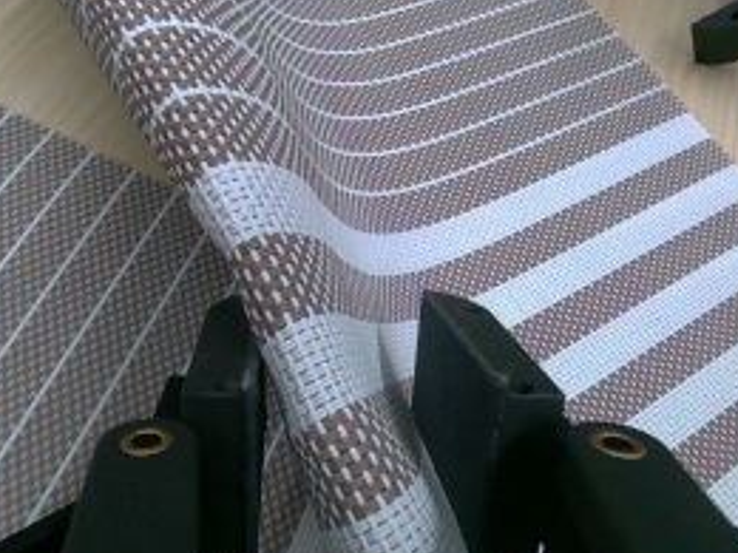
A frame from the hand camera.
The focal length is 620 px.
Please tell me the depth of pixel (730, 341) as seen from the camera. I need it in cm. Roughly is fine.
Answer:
18 centimetres
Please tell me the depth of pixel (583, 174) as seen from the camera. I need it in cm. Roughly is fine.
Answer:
20 centimetres
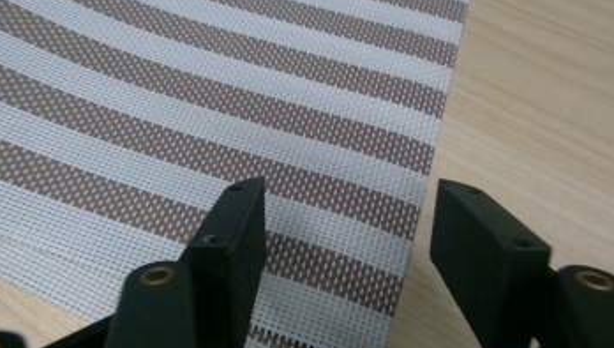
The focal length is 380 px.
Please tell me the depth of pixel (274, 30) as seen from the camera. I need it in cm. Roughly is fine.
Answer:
15 centimetres
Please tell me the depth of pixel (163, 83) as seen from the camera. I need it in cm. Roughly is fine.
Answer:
14 centimetres
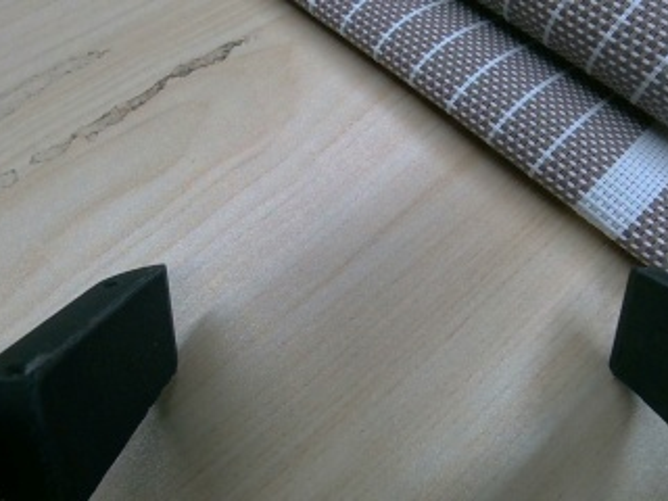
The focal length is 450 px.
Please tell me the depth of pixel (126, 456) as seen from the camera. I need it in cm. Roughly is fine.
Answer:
9 centimetres
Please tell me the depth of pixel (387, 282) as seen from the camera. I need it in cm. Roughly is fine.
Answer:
10 centimetres
